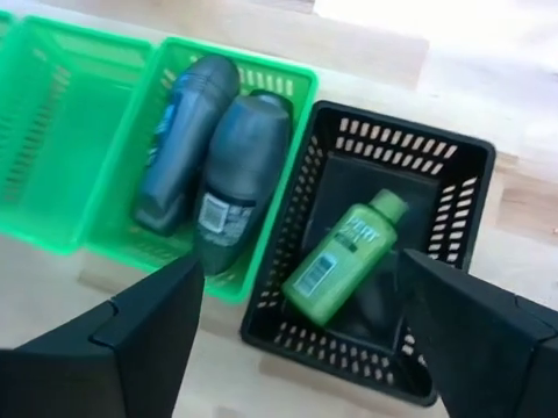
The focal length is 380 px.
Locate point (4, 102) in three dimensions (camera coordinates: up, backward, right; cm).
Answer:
(7.8, -27.1, -20.3)

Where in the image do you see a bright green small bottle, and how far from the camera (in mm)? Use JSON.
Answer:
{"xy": [343, 258], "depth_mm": 243}

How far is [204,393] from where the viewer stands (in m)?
0.264

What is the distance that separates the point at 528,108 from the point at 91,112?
1.120 feet

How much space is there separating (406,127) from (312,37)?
5.06 inches

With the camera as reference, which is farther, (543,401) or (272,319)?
(272,319)

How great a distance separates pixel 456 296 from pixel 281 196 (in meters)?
0.152

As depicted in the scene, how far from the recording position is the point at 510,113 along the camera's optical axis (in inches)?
10.97

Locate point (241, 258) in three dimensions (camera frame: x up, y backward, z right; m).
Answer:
(-0.034, -0.260, -0.026)

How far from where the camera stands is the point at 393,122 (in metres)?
0.230

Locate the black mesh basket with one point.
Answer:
[431,164]

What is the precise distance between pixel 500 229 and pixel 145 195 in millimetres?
236

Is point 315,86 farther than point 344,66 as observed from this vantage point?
No

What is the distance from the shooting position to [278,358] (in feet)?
0.862

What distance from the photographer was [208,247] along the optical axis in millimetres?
237

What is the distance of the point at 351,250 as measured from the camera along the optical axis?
24.4 cm

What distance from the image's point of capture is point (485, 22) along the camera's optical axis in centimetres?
29.3

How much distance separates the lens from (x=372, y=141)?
0.255 m

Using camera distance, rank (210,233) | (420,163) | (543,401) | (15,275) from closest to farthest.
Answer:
(543,401) < (210,233) < (420,163) < (15,275)
